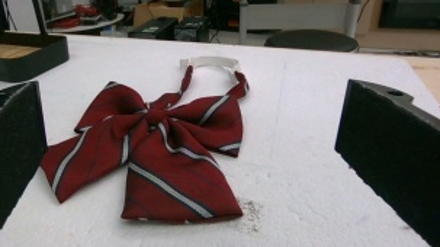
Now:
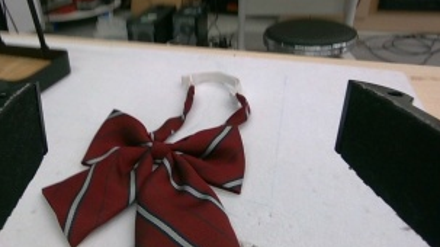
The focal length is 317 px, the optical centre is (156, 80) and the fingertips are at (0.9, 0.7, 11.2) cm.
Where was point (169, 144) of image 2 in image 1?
[165, 111]
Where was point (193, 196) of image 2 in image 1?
[189, 157]
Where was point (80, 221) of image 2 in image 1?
[69, 178]
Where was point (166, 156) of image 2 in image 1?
[161, 121]
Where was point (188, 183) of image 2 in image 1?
[183, 145]
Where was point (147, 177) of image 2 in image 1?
[141, 140]
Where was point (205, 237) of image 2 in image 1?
[200, 191]
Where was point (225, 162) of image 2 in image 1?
[223, 128]
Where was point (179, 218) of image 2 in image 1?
[173, 174]
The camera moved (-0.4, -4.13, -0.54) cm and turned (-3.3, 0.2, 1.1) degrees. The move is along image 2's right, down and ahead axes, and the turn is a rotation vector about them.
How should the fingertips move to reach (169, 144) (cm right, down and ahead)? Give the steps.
Match in image 1: (165, 111)
Lens distortion: small
With the camera's turn undone = (165, 111) rotated by (3.3, -0.2, -1.1) degrees = (164, 92)
Shift in y = 92 - 144 = -52 px
Pixels from centre = 92 - 80 = 12 px
Depth = (focal length × move down - pixels from centre × move ahead) / shift = (317 × (-4.13) - 12 × (-0.54)) / (-52) = (-1309.21 - (-6.48)) / (-52) = -1302.73 / (-52) = 25.1 cm
Right of the camera = (x - centre x) × depth / focal length = (169 - 156) × 25.1 / 317 = 1.0 cm
Down from the camera = (y - centre y) × depth / focal length = (144 - 80) × 25.1 / 317 = 5.1 cm
Offset = (right, down, depth) - fingertips = (1.0, 5.1, 25.1) - (0.9, 0.7, 11.2) = (0.1, 4.4, 13.9) cm
Between the fingers? no
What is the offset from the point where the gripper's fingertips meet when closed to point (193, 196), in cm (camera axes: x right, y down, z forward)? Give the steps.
Match in image 1: (189, 157)
Lens distortion: small
With the camera's turn undone = (189, 157) rotated by (3.3, -0.2, -1.1) degrees = (189, 137)
Shift in y = 137 - 196 = -59 px
Pixels from centre = 137 - 80 = 57 px
Depth = (focal length × move down - pixels from centre × move ahead) / shift = (317 × (-4.13) - 57 × (-0.54)) / (-59) = (-1309.21 - (-30.78)) / (-59) = -1278.43 / (-59) = 21.7 cm
Right of the camera = (x - centre x) × depth / focal length = (193 - 156) × 21.7 / 317 = 2.5 cm
Down from the camera = (y - centre y) × depth / focal length = (196 - 80) × 21.7 / 317 = 7.9 cm
Offset = (right, down, depth) - fingertips = (2.5, 7.9, 21.7) - (0.9, 0.7, 11.2) = (1.6, 7.2, 10.5) cm
Between the fingers? no
